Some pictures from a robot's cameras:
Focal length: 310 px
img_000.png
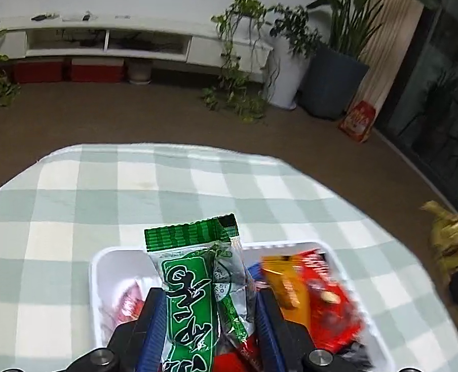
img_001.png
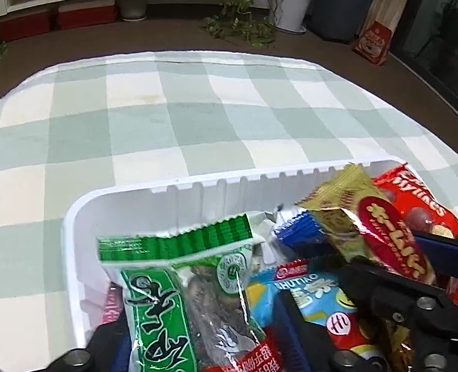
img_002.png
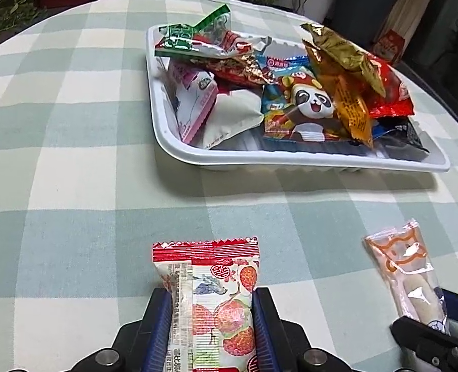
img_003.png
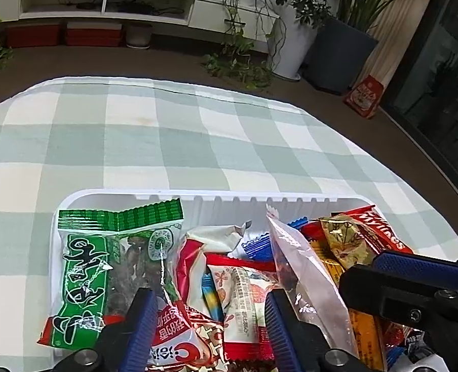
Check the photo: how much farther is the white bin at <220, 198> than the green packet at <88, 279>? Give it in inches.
4.2 inches.
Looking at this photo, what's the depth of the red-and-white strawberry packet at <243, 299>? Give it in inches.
5.6 inches.
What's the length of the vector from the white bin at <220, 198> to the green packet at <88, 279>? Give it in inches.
4.8 inches.
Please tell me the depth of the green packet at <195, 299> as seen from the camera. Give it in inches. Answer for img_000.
4.3 inches.
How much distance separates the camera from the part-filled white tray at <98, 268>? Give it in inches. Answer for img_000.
10.4 inches.
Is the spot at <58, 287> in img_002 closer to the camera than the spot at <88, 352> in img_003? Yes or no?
No.
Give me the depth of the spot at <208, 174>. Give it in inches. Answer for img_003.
11.1 inches.
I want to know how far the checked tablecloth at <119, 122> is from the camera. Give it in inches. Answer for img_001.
9.8 inches.
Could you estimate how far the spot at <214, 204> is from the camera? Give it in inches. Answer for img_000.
16.9 inches.
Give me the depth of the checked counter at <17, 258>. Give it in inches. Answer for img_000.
10.7 inches.
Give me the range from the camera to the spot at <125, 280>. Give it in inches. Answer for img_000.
11.4 inches.
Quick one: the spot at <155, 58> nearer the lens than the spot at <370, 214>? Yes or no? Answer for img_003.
No.
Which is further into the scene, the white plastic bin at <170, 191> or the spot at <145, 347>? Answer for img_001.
The white plastic bin at <170, 191>.
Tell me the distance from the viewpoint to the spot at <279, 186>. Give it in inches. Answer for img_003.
11.9 inches.
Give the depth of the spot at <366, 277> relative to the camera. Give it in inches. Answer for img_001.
5.0 inches.
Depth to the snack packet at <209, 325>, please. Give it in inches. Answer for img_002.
4.1 inches.
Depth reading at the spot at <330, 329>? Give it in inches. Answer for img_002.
5.9 inches.
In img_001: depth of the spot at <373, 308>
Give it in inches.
4.7 inches.
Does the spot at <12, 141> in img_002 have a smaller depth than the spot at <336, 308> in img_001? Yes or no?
No.
